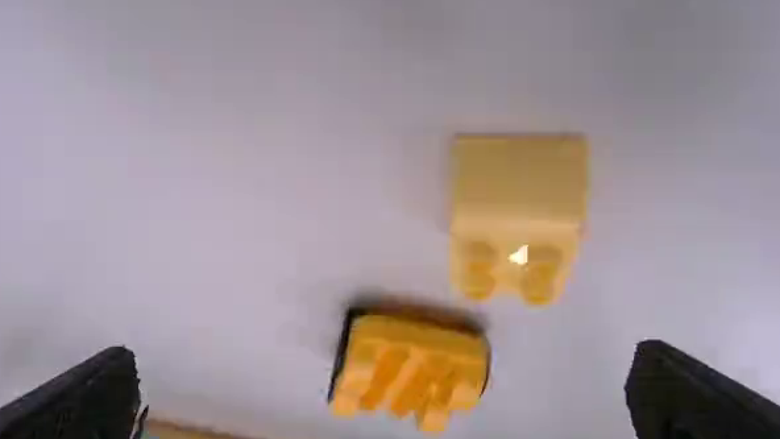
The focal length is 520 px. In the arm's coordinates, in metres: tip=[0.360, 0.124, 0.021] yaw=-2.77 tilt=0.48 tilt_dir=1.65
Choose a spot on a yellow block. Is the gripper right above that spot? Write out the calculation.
Yellow block: at (517, 185)
Going straight down, the gripper lands at: (419, 136)
Gap right in the picture ≈ 0.024 m
Gap up in the picture ≈ -0.002 m
Picture right, in the arm's axes = (cos(yaw), sin(yaw)) = (cos(-2.77), sin(-2.77)) = (-0.932, -0.363)
Picture up, in the arm's axes = (-sin(yaw), cos(yaw)) = (0.363, -0.932)
Move = gap right × picture right + gap up × picture up = 0.024 × (-0.932, -0.363) + (-0.002) × (0.363, -0.932) = (-0.023, -0.007) m
Target = tip + move = (0.360, 0.124) + (-0.023, -0.007) = (0.337, 0.117) m
Length of the move = √((-0.023)² + (-0.007)²) = 0.024 m
Lined up (within 0.02 m)? 0.024 ≥ 0.02, so no
